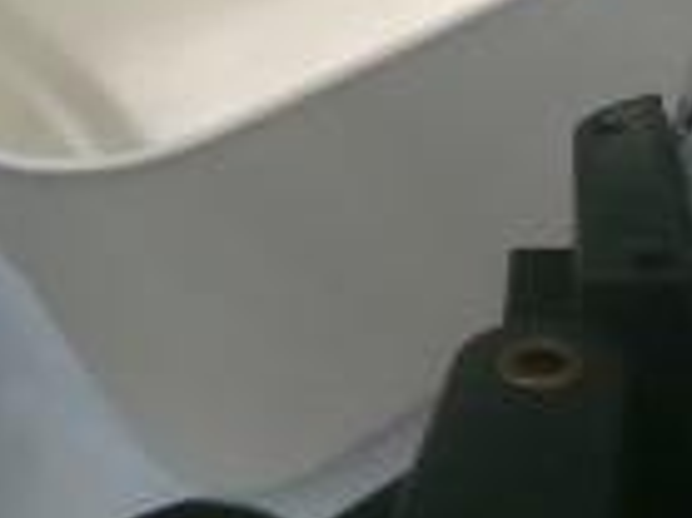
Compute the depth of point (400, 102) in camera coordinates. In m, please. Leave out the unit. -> 0.189
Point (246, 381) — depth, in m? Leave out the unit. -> 0.238
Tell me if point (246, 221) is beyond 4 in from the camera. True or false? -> true
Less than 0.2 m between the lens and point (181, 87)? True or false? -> false
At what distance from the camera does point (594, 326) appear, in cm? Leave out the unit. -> 7.9
